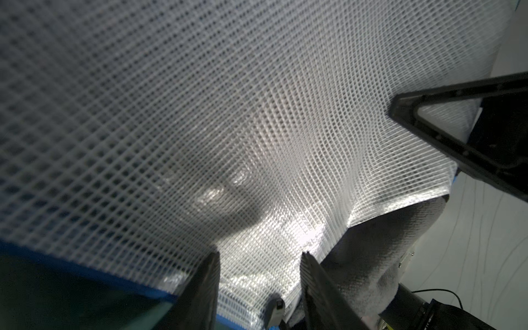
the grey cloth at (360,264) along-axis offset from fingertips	3 cm
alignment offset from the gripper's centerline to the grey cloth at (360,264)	right 8 cm, down 5 cm
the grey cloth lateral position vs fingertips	right 8 cm
